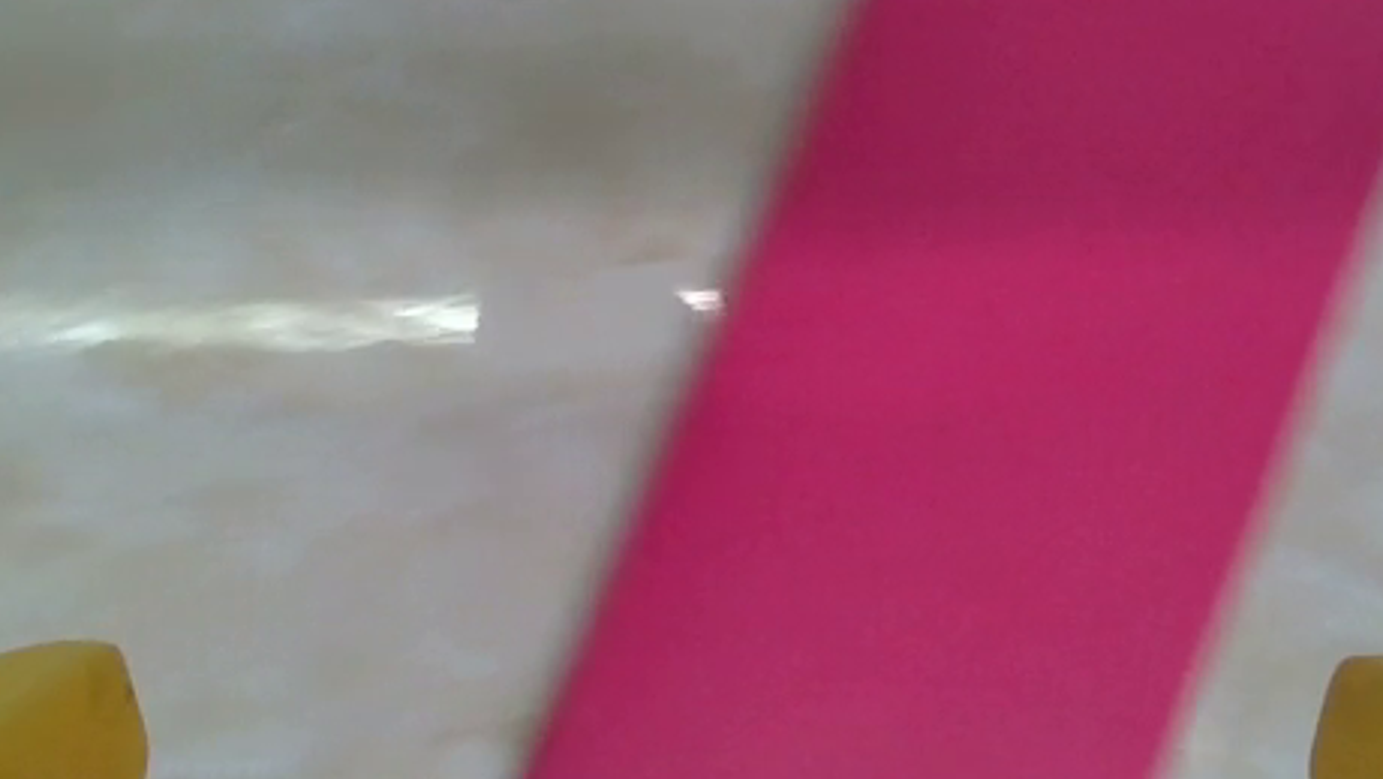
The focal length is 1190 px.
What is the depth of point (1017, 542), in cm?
18.7
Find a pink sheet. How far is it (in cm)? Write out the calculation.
Position in the image: (855, 732)
Opposite edges: (721, 330), (1234, 552)
Size in the image = √((1234 - 721)² + (552 - 330)²) = 559 px
Real size ≈ 9.2 cm
Depth = focal length · real size / size in the image = 1190 · 9.2 / 559 = 19.6 cm
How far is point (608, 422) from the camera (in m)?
0.178
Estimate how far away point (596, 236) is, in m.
0.176
